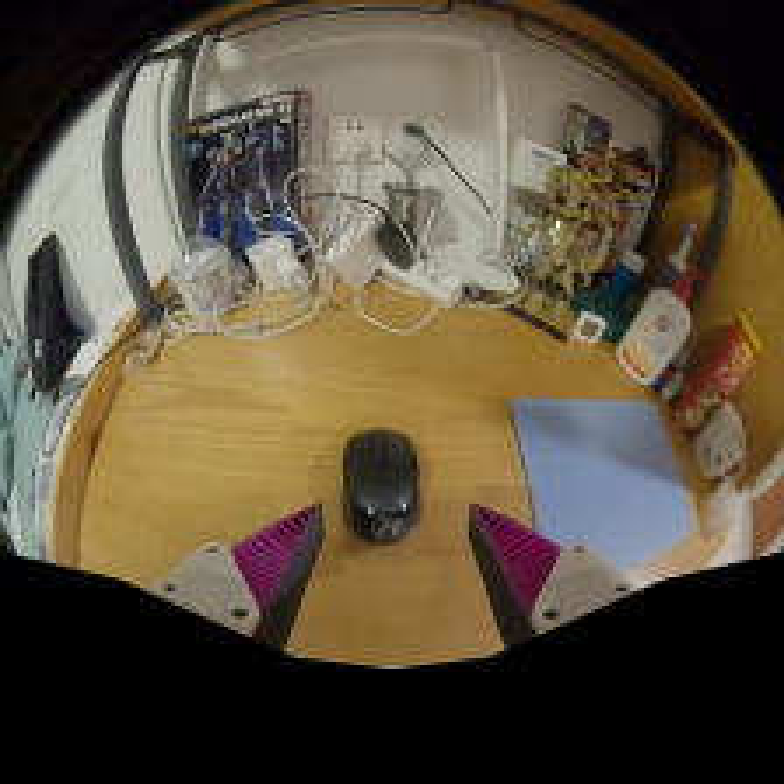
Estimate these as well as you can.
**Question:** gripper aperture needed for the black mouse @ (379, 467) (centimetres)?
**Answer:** 5.4

